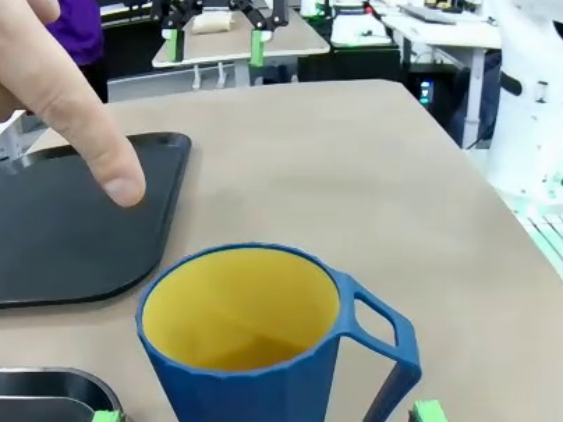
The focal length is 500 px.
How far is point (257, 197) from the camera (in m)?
0.500
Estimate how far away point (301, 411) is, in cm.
18.2
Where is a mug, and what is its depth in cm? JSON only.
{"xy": [266, 376], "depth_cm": 15.9}
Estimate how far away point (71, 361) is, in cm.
33.4
